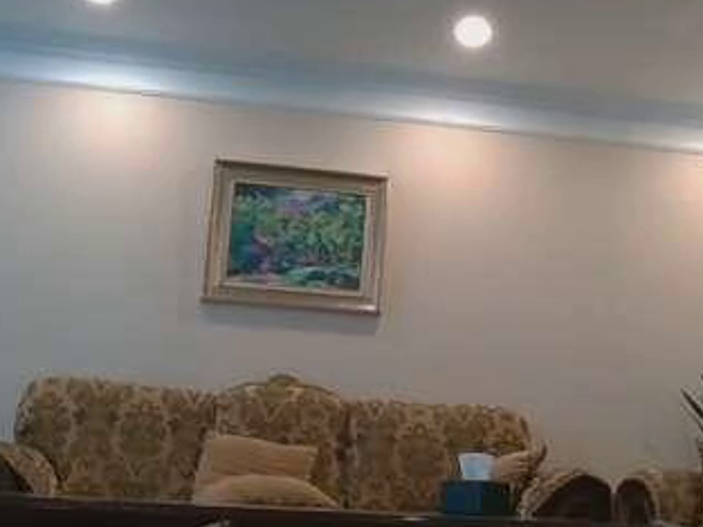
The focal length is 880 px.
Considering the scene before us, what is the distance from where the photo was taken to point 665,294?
4.21 m

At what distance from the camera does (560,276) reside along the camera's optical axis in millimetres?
4177

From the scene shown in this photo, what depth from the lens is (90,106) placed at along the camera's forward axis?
416.6 centimetres

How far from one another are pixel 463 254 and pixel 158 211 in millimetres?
1414

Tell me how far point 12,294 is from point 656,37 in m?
3.02

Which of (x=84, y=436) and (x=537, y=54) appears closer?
(x=84, y=436)

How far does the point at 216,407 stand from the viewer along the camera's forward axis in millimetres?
3603

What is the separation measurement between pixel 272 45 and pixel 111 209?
1.06 m

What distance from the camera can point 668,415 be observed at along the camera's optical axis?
13.263 ft

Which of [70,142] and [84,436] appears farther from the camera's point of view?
[70,142]

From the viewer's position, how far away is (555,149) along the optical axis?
171.71 inches

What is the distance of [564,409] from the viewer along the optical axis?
400.4cm

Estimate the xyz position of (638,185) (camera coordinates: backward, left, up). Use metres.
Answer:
(-4.352, -1.428, 0.390)

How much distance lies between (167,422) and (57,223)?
110.0cm

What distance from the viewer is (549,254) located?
4.21 m

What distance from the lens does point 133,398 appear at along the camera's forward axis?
3550 mm

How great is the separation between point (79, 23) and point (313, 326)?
171.7 centimetres

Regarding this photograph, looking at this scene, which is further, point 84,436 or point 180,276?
point 180,276

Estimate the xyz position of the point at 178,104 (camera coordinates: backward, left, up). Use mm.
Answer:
(-4219, 798, 735)

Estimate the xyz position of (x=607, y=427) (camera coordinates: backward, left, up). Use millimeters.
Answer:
(-4001, -1191, -763)

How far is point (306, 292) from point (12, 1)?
1.78 meters
